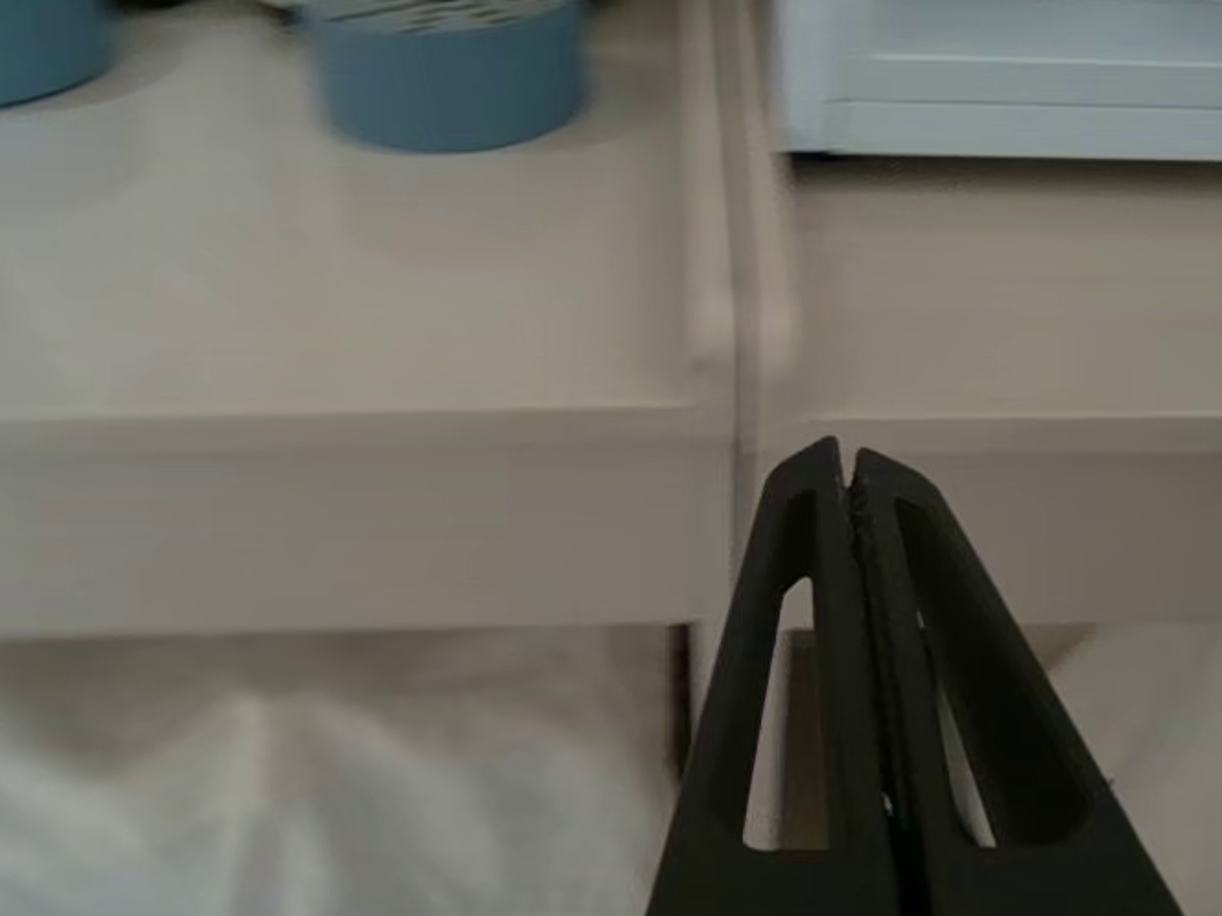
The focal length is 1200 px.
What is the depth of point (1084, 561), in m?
0.405
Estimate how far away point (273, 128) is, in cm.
50.5
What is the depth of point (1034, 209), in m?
0.454
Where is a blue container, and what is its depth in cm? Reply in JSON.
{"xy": [443, 23], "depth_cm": 47.1}
